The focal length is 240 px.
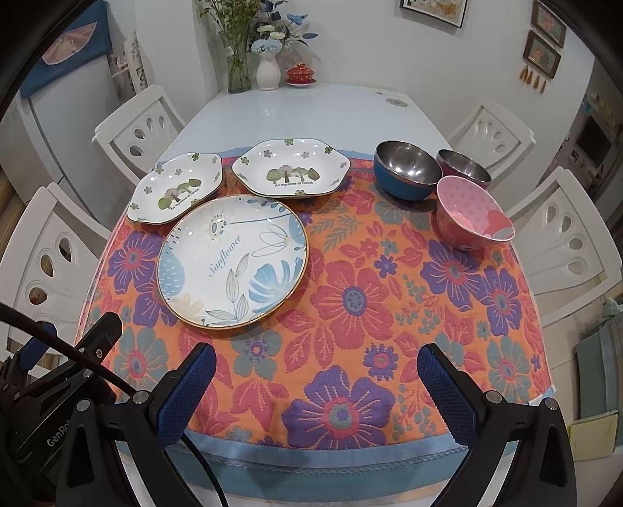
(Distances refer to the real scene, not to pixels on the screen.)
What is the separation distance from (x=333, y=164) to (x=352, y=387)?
1.152 feet

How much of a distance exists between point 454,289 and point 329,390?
0.21 meters

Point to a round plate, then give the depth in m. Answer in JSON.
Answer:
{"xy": [232, 260], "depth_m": 0.299}

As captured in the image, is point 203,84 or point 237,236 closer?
point 237,236

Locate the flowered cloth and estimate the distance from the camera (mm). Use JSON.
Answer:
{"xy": [350, 304], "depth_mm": 282}

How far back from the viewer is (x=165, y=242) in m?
0.28

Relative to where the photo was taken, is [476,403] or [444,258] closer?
[476,403]

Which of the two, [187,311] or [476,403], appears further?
[187,311]

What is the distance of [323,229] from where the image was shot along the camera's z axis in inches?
13.23

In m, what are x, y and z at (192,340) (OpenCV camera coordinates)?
(-0.142, 0.074, 0.251)

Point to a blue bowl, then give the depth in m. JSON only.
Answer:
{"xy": [405, 168], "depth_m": 0.369}

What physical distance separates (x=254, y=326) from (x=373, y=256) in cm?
17.8

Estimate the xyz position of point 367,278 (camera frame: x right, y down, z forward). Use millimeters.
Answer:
(68, 2, 299)

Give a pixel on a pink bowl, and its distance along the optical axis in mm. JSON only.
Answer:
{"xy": [472, 212], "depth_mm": 347}

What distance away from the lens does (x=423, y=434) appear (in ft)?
0.67

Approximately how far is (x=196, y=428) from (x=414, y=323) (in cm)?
28.1

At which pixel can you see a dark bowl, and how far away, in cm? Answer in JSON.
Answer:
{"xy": [463, 167], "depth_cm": 38.5}

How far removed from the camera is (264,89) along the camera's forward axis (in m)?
0.69

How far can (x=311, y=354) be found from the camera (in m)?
0.25

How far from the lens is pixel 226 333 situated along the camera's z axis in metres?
0.26

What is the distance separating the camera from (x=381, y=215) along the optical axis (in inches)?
13.97

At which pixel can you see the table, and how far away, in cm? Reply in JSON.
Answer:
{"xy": [296, 113], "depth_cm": 55.8}

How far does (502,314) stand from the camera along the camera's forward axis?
275 millimetres
